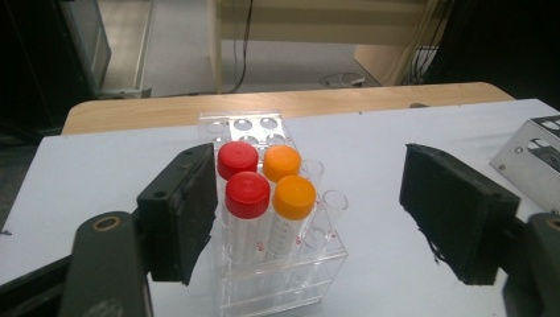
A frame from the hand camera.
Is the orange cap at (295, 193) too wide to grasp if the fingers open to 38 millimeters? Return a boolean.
False
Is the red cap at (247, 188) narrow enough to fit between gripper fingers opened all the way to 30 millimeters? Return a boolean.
True
